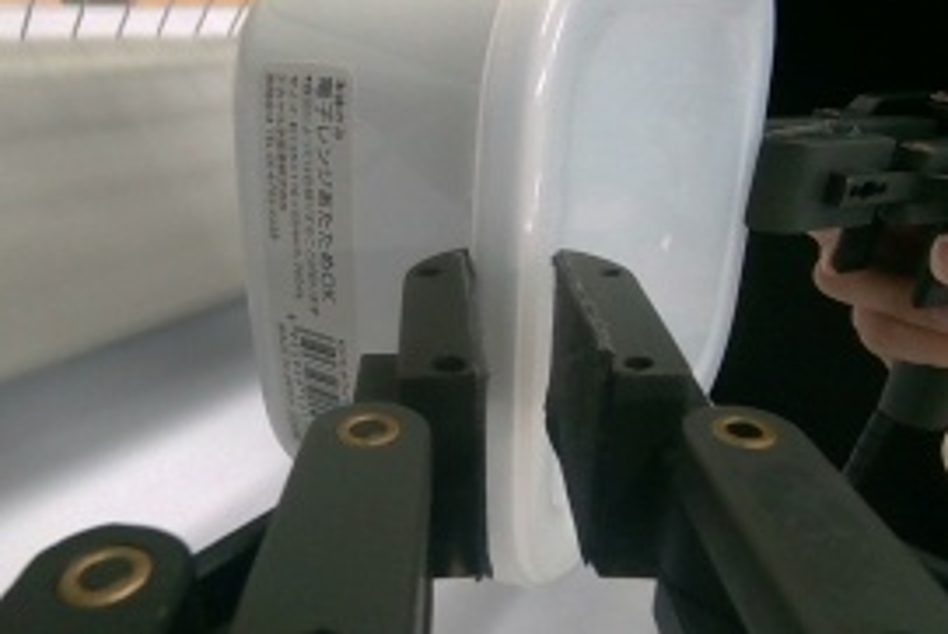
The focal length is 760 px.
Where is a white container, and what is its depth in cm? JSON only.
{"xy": [501, 82], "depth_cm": 11.8}
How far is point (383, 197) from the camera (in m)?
0.150
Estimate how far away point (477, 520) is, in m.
0.088
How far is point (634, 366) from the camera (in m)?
0.086
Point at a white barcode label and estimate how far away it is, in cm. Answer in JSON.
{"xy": [309, 92], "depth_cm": 15.9}
